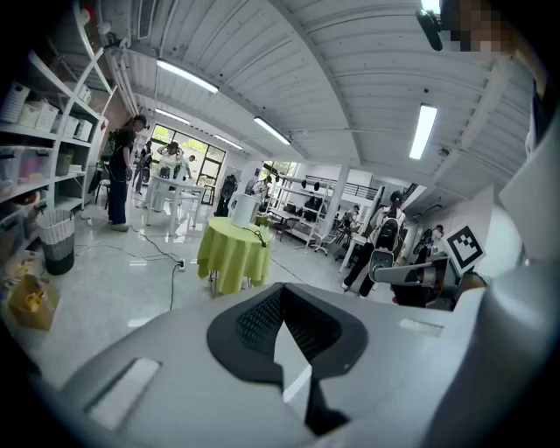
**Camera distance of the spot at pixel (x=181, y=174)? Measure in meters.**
1.587 m.

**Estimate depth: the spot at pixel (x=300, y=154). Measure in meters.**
4.053 m.

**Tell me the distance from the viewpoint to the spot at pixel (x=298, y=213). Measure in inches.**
149.0 in.

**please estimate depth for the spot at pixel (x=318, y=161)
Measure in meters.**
4.081 m.

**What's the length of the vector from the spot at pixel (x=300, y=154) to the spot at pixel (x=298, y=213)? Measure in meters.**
2.009 m.

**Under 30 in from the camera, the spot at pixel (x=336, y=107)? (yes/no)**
No.

